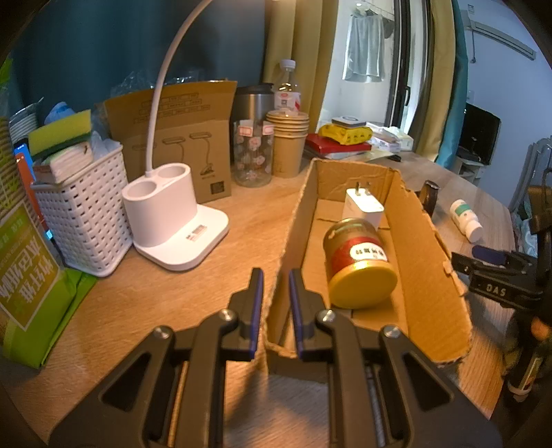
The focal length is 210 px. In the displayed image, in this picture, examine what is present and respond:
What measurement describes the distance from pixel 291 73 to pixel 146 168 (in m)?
0.340

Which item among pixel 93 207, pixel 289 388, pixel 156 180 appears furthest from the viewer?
pixel 156 180

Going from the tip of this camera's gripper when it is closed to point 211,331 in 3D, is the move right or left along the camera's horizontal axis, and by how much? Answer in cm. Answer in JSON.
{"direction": "left", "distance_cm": 2.3}

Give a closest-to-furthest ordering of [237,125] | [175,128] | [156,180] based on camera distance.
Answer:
1. [156,180]
2. [175,128]
3. [237,125]

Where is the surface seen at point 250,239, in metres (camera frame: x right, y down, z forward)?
(-0.028, 0.019, 0.242)

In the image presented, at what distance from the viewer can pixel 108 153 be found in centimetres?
15.7

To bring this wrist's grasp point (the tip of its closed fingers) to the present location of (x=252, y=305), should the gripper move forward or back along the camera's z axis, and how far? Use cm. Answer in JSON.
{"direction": "back", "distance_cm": 4.4}

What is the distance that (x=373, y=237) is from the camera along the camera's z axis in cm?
16.3

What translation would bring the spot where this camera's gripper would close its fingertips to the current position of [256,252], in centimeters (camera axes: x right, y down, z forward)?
(-1.9, -0.2, 9.4)

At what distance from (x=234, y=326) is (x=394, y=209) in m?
0.250

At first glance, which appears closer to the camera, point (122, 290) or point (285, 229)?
point (122, 290)

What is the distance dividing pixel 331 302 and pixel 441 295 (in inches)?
3.52

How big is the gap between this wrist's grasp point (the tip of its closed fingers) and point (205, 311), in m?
0.079

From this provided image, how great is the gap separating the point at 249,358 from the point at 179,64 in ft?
1.237

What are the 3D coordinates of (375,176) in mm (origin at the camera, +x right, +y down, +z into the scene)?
(143, -66, 274)

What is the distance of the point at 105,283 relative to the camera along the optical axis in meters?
0.165

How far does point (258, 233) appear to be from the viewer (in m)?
0.250

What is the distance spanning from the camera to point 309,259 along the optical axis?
0.213 m

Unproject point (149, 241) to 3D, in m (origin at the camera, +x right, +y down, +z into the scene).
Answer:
(-0.132, 0.020, 0.197)

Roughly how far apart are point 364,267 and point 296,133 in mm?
263

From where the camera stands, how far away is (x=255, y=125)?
0.290m

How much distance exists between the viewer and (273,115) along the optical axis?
1.033ft

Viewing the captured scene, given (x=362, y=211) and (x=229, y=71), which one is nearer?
(x=362, y=211)

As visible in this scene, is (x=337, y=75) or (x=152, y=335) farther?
(x=337, y=75)

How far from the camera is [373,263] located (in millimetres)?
136

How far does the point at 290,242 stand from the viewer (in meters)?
0.151

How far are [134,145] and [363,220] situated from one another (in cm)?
26.5
